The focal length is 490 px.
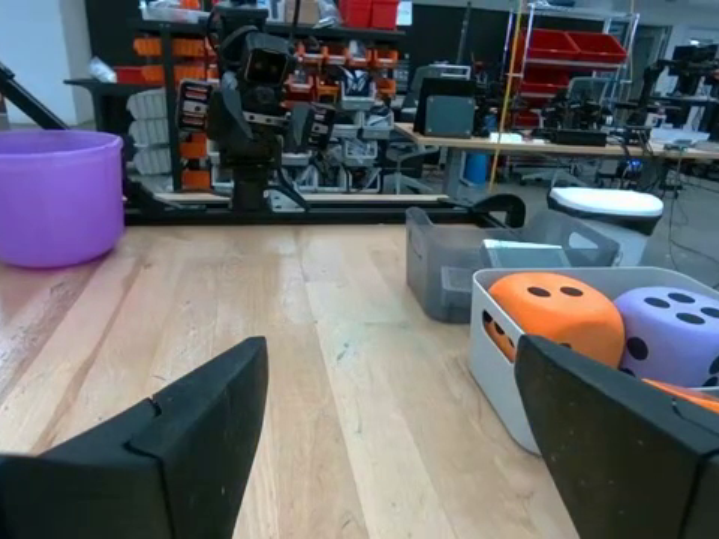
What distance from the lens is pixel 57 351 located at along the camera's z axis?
1.287 feet

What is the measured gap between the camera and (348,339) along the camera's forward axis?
1.476 ft

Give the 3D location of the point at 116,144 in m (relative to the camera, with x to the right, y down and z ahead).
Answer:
(-0.280, -0.143, 0.545)

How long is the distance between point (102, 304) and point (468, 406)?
1.173ft

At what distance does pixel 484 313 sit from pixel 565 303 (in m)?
0.057

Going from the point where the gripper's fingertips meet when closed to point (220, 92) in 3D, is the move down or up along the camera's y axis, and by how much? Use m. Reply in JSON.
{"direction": "up", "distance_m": 0.211}

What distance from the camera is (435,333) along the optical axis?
0.470 m

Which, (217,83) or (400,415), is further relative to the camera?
(217,83)

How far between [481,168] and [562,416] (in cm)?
420.5

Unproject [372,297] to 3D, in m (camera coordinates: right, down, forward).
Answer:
(0.013, 0.031, 0.532)

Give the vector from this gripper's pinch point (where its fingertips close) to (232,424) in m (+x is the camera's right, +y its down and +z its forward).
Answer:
(-0.028, 0.007, -0.029)

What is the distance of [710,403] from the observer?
24.8 cm

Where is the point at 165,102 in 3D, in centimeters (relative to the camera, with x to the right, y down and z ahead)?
(-108.7, -93.4, 267.2)

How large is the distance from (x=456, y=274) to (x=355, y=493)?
0.244 metres

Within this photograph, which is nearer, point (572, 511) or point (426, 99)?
point (572, 511)

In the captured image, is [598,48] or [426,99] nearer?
[426,99]

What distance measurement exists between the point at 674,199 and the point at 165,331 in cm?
516.7

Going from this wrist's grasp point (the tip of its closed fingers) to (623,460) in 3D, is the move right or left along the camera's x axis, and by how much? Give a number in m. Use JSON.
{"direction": "right", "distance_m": 0.032}

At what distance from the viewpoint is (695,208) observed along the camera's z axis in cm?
434.1

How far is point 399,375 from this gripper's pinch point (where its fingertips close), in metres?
0.304

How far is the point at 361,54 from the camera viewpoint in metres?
2.317

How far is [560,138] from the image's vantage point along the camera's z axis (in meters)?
2.595

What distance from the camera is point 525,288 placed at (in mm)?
366

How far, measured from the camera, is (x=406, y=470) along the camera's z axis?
1.017 ft

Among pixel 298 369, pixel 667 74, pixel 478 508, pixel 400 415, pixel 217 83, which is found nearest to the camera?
pixel 478 508

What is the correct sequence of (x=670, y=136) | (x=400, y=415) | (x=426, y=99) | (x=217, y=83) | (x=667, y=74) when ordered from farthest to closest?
(x=667, y=74), (x=670, y=136), (x=426, y=99), (x=217, y=83), (x=400, y=415)

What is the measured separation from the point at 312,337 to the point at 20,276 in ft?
1.114
